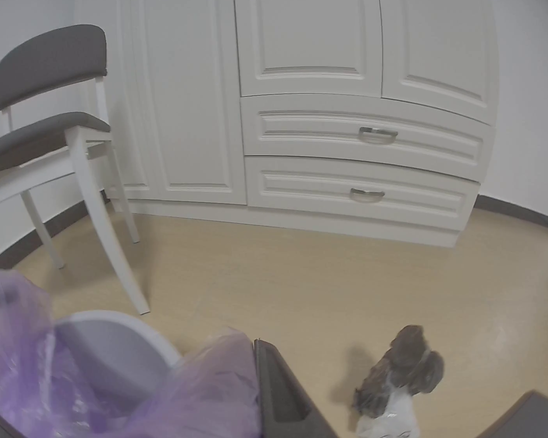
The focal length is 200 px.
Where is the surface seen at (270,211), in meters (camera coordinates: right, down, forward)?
(-0.011, -0.027, 0.742)

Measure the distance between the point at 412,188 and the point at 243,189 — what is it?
0.56m

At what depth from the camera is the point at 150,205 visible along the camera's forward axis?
840mm

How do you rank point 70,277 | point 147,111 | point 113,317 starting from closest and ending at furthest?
point 113,317 < point 70,277 < point 147,111

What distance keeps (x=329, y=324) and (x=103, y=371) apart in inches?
16.08

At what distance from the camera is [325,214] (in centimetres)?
70.0

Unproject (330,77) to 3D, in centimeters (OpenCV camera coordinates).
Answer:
(16.2, -38.7, 49.2)

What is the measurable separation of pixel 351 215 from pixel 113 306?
2.506 ft

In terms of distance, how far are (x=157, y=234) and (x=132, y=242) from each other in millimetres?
107

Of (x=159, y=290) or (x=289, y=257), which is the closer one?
(x=159, y=290)

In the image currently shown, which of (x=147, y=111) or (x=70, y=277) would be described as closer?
(x=70, y=277)

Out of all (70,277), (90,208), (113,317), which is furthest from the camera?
(70,277)

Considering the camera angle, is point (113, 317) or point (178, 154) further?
point (178, 154)

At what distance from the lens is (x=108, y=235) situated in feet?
0.96

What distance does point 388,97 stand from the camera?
0.48 meters

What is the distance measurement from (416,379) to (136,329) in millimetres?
303

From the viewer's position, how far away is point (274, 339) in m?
0.36

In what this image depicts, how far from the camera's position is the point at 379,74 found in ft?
1.51

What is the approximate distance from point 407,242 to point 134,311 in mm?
887

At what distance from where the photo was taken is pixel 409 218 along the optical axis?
62.1cm

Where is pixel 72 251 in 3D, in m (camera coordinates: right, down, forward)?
(-0.843, 0.115, 0.593)

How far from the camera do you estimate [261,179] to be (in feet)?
2.23

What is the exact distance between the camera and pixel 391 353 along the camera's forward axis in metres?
0.21
